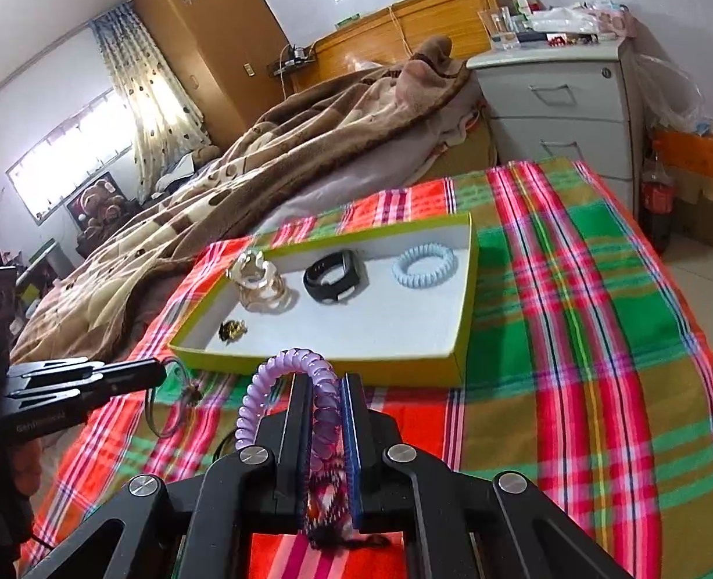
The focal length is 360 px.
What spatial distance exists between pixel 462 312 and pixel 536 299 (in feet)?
0.22

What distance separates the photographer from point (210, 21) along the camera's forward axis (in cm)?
155.2

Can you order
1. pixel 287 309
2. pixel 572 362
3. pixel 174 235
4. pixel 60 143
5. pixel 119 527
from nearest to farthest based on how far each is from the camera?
1. pixel 119 527
2. pixel 572 362
3. pixel 287 309
4. pixel 174 235
5. pixel 60 143

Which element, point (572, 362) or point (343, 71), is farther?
point (343, 71)

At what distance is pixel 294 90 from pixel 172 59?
3.344 feet

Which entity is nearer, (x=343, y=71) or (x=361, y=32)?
(x=361, y=32)

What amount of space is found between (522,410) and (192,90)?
273.2 cm

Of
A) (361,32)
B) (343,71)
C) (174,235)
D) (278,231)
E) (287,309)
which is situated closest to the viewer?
(287,309)

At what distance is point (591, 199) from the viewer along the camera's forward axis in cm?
28.1

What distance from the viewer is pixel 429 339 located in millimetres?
246

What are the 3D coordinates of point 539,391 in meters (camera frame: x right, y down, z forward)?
(0.106, 0.057, 0.181)

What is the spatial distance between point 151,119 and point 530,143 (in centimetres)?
252.0

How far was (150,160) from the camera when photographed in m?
2.17

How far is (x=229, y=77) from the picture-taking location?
175.7 cm

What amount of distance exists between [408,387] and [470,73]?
889 mm

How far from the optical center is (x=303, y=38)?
1.78 meters

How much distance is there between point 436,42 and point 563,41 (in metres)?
0.41

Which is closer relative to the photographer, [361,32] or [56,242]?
[361,32]

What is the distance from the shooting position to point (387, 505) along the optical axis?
63mm

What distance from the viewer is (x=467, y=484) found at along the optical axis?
69 mm

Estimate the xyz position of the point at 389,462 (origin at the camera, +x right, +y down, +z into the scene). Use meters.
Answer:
(0.008, 0.038, 0.072)

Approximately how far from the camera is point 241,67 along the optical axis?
176.9 centimetres

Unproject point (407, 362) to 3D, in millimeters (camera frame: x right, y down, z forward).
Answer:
(29, 42, 202)
